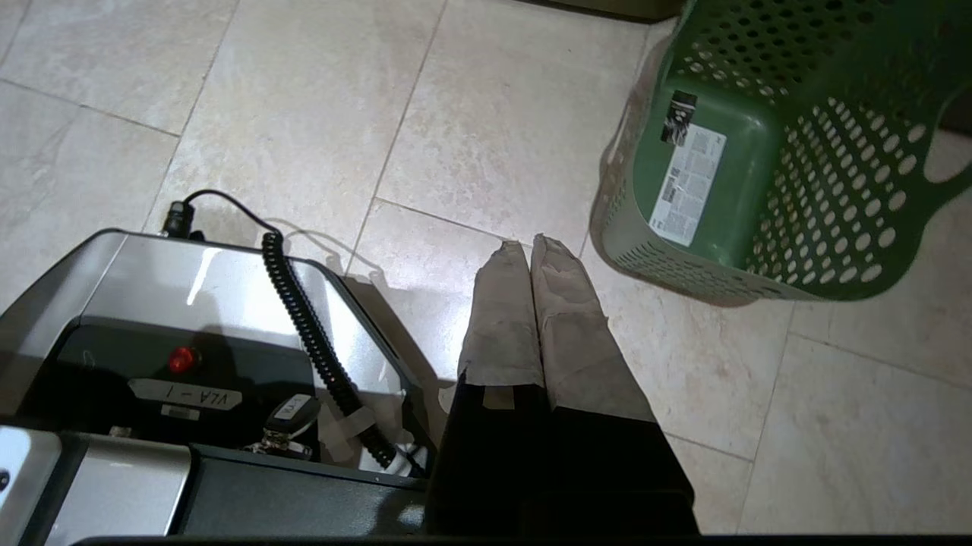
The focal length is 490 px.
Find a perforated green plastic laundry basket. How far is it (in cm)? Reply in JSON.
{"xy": [798, 151], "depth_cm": 70.9}
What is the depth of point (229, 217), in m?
0.79
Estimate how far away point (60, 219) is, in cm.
79.1
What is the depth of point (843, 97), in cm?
64.1
